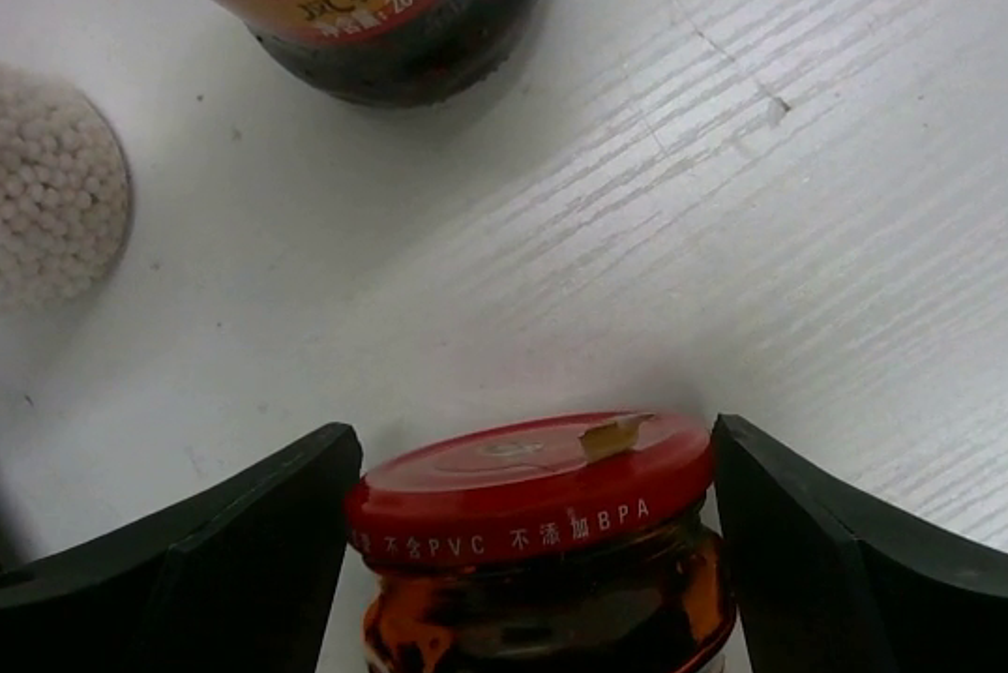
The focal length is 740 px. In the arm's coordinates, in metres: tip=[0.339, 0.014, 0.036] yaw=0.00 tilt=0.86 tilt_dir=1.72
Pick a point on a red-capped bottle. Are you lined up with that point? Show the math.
Red-capped bottle: pixel (548, 625)
Where the gripper would land if lowered straight down: (533, 435)
Offset right in the picture ≈ 0.011 m
Offset up in the picture ≈ -0.019 m
Picture right, in the arm's axes = (cos(yaw), sin(yaw)) = (cos(0.00), sin(0.00)) = (1.000, 0.000)
Picture up, in the arm's axes = (-sin(yaw), cos(yaw)) = (0.000, 1.000)
Move = offset right · picture right + offset up · picture up = 0.011 · (1.000, 0.000) + (-0.019) · (0.000, 1.000) = (0.011, -0.019) m
New position = tip + move = (0.339, 0.014) + (0.011, -0.019) = (0.350, -0.005) m
Length of the move = √(0.011² + (-0.019)²) = 0.022 m
Lined up (within 0.02 m)? 0.022 ≥ 0.02, so no
